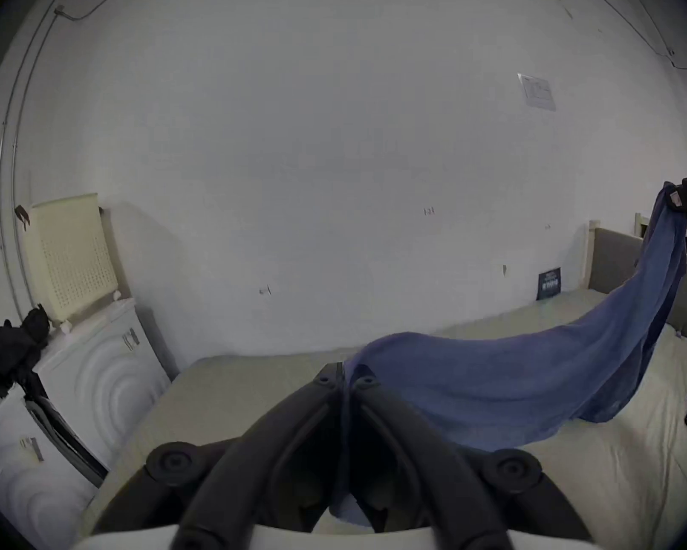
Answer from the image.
The surface at x=239, y=352 closer than the surface at x=456, y=120?
No
Report the depth value at the surface at x=268, y=225. In millimetres, please.
807
Distance from camera to the surface at x=469, y=195: does it exceed 500 mm?
Yes
Taking 1000 mm as the threshold, is the surface at x=469, y=233 beyond it from the camera?
No
Estimate the distance from the camera to the surface at x=380, y=324. In millimetres, please.
925
What's the distance to the surface at x=419, y=317 from the camera position in millimetres?
921
